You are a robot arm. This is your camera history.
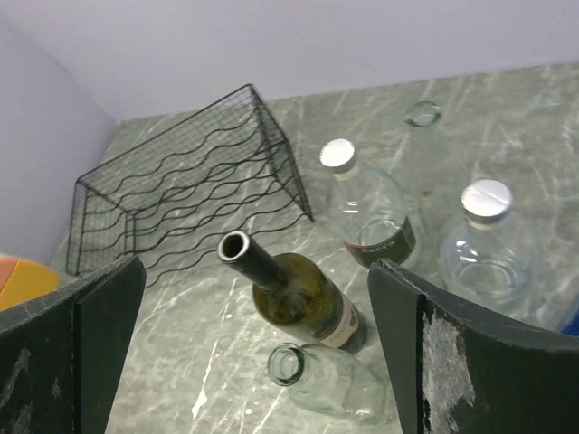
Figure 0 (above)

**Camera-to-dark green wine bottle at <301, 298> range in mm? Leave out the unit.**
363

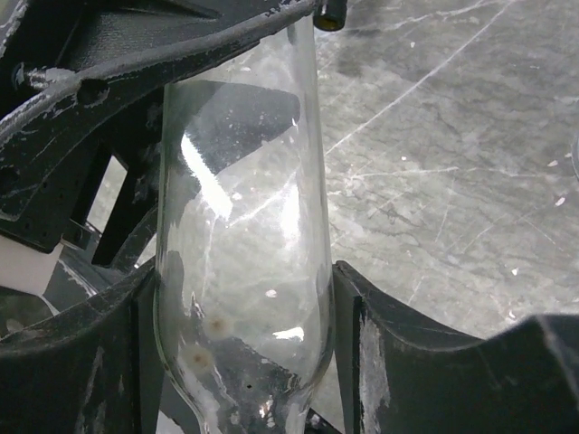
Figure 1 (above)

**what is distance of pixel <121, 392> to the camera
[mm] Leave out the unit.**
87

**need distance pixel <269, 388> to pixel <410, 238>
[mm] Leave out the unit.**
276

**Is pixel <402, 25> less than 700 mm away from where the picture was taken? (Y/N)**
Y

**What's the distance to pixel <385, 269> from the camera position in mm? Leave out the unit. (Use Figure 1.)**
370

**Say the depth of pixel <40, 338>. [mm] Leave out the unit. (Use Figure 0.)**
81

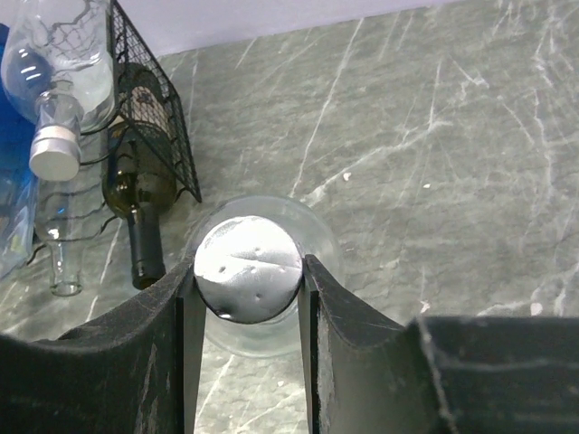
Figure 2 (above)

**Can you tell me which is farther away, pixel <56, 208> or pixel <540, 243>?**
pixel <56, 208>

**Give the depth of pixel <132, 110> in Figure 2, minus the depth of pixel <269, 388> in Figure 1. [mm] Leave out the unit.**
291

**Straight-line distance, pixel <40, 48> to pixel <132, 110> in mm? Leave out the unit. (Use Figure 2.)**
103

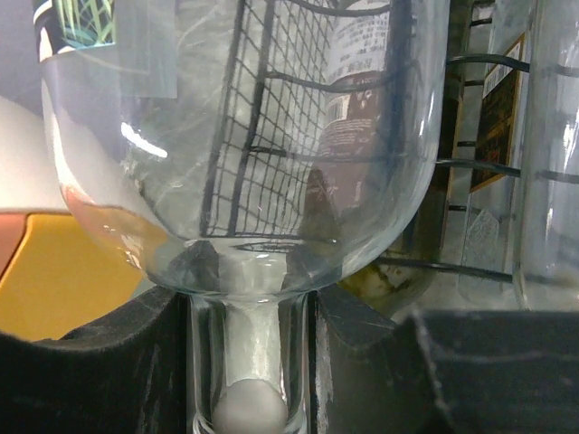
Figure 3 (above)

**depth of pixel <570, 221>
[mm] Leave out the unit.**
170

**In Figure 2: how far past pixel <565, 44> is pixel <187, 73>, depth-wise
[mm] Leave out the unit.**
141

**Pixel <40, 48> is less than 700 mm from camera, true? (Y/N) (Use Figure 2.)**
Y

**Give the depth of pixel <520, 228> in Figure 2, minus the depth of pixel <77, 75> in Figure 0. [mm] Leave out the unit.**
-583

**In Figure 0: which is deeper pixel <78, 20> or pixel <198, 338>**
pixel <78, 20>

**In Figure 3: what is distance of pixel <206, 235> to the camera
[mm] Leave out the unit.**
89

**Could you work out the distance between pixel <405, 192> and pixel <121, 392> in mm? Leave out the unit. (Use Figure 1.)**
323

